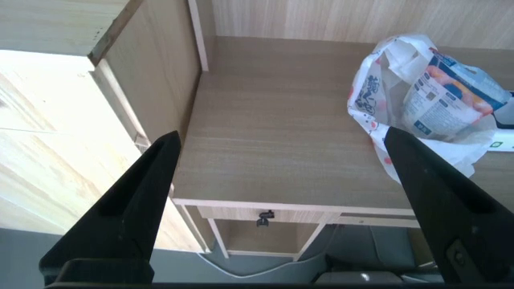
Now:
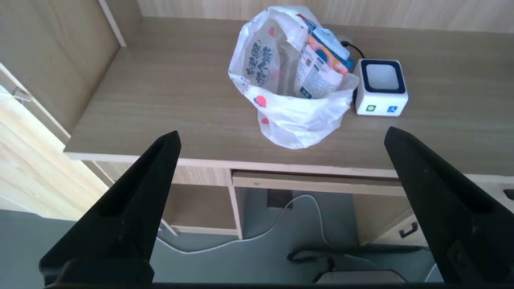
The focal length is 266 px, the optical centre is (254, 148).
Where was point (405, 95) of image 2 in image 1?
out of view
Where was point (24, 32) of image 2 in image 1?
[147, 71]
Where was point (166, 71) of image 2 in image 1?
[259, 99]
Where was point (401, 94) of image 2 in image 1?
out of view
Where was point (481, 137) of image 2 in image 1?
out of view
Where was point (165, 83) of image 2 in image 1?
[262, 114]
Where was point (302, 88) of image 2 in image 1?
[418, 122]
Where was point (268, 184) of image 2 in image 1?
[374, 222]
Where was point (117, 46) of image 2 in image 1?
[199, 70]
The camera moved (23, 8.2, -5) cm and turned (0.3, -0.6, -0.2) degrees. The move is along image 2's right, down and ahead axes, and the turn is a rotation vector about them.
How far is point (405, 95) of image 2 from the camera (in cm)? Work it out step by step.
In image 1: out of view, so can't triangulate
Depth ~ 53.1 cm
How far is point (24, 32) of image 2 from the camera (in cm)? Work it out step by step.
In image 1: (147, 71)
Lens distortion: small
Corrected for the turn = (147, 71) rotated by (-0.3, 0.6, 0.2) degrees = (151, 72)
Shift in x = 151 - 24 = 127 px
Pixels from centre = 151 - 254 = -103 px
Depth = (focal length * move right - pixels from centre * move ahead) / shift = (266 * 23 - (-103) * (-5)) / 127 = (6118 - 515) / 127 = 5603 / 127 = 44.1 cm
